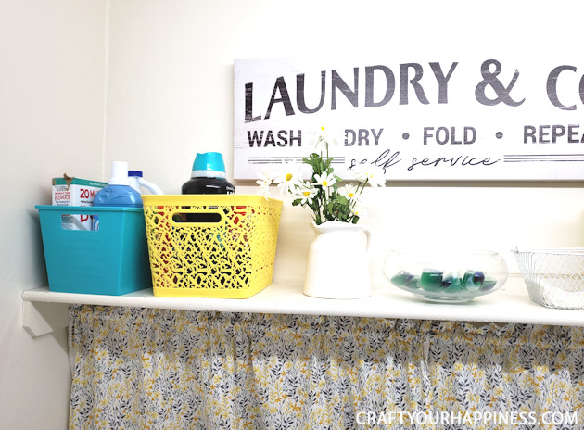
Going straight from the teal plastic bin near 95,250 to the white ceramic pitcher near 338,261 covers 507 millimeters.
The camera is separated from the teal plastic bin by 1072 millimeters.
The black container near 207,183 is at a depth of 1105 millimeters.
From the viewpoint of this photo, the white ceramic pitcher is 1067 millimeters away.
The glass bowl is at a depth of 1004 millimeters.
Looking through the camera, the perforated yellow basket near 210,243 is about 1048 millimeters away.
The distance between the lens and the 20 mule team borax box near 75,198 is 1111 millimeters.
